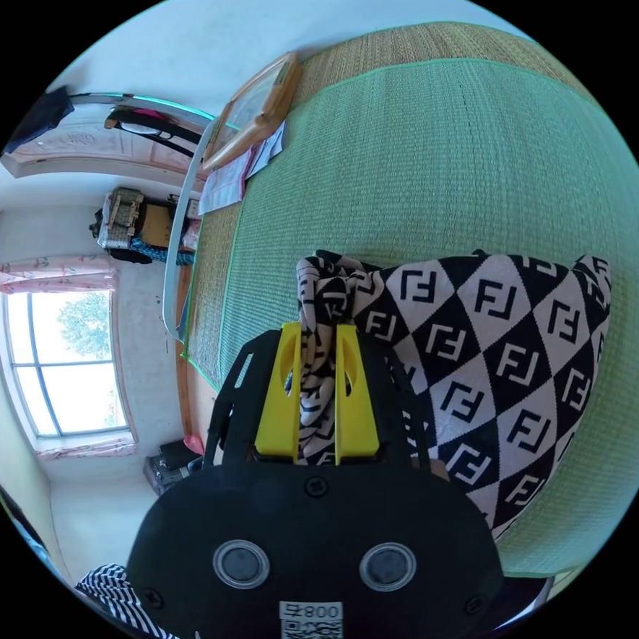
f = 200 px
sensor-to-point column 144, row 341 distance: 2.584 m
camera range to point column 216, row 325: 0.568 m
point column 213, row 359 depth (from camera): 0.582 m
point column 240, row 214 z distance from camera: 0.496 m
point column 240, row 199 observed depth: 0.498 m
point column 154, row 255 depth from viewpoint: 2.047 m
depth to point column 338, row 221: 0.300 m
Euclidean point column 338, row 221–point column 240, row 199: 0.374 m
